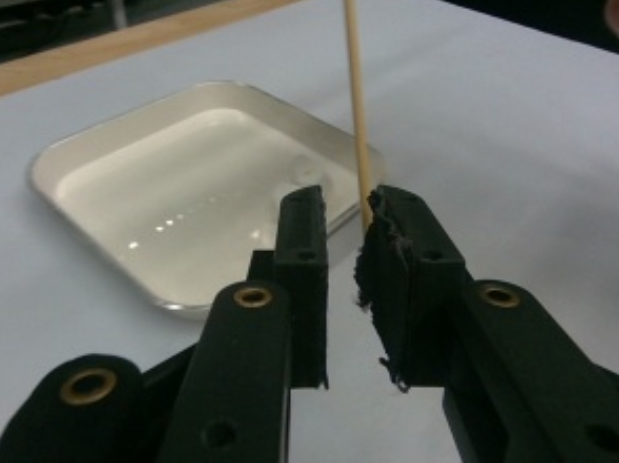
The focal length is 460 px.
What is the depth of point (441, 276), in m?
0.070
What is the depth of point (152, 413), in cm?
6.1
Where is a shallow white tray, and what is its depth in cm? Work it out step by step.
Position in the image: (169, 182)
Opposite edges: (100, 247), (304, 114)
Apparent span = √((304 - 100)² + (247 - 114)²) = 244 px
True span ≈ 14.5 cm
Distance = focal length · true span / apparent span = 460 · 14.5 / 244 = 27.3 cm
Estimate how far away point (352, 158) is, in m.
0.272
